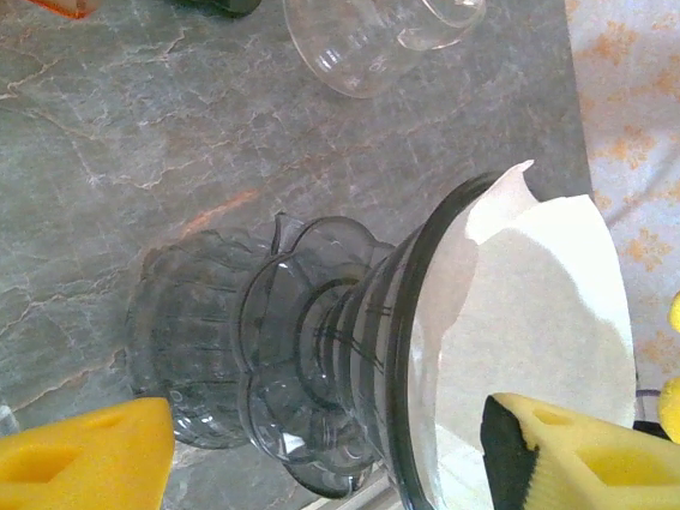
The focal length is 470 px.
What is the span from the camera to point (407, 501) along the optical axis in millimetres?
94

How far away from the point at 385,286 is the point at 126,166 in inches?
6.74

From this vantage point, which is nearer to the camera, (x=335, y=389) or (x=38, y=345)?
(x=335, y=389)

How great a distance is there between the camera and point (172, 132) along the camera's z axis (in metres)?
0.245

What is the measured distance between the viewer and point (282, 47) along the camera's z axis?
0.981ft

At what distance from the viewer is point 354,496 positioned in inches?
12.47

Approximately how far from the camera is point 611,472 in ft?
0.240

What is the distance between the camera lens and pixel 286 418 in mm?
164

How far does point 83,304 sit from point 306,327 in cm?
11.4

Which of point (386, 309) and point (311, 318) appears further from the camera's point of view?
point (311, 318)

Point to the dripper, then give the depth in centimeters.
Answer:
[314, 352], 16.8 centimeters

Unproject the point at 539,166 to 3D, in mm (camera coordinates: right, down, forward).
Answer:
(223, -100, 535)

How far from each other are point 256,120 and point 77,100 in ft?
0.328

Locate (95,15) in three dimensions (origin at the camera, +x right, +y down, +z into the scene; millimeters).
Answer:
(-120, -118, 222)

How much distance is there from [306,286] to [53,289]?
0.391ft

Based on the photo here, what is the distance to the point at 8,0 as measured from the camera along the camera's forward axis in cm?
19.8

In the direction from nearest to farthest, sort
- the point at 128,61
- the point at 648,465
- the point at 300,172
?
the point at 648,465, the point at 128,61, the point at 300,172

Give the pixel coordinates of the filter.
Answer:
(530, 304)

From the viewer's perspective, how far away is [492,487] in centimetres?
9.1

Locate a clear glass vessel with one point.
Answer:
(362,22)
